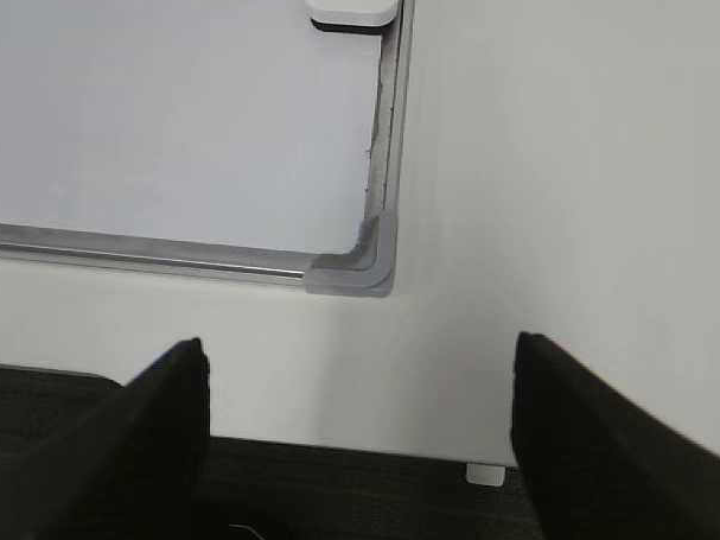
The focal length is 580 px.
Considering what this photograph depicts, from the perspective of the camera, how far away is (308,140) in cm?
35.5

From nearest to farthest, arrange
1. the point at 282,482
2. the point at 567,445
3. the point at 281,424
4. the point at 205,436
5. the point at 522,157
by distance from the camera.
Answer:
the point at 567,445, the point at 205,436, the point at 281,424, the point at 522,157, the point at 282,482

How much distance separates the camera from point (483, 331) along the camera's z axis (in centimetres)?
31.0

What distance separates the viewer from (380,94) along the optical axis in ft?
1.195

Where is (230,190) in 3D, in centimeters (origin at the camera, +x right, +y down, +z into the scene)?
(-7.7, -4.7, 34.4)

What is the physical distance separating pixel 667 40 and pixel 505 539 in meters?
0.831

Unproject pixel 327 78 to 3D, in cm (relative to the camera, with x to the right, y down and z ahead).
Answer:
(-2.0, -12.2, 37.0)

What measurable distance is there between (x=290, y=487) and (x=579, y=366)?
0.979 m

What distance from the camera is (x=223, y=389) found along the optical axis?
30.4 centimetres

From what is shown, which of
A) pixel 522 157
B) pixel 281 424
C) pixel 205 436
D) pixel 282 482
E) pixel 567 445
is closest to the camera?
pixel 567 445

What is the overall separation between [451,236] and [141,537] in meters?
0.264

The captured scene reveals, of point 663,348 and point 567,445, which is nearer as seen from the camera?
point 567,445

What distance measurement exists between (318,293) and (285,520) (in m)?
0.784

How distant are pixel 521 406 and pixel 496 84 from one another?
298 mm

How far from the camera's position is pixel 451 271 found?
32.3 cm

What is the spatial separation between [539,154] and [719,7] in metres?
0.174

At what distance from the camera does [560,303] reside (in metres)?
0.315

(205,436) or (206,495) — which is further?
(206,495)

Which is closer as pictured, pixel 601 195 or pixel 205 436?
pixel 205 436

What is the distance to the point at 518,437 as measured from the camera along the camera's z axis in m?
0.116

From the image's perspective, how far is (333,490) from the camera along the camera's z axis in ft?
3.276

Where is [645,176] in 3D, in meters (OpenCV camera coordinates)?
(0.167, -0.055, 0.340)

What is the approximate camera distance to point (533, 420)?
0.108 m
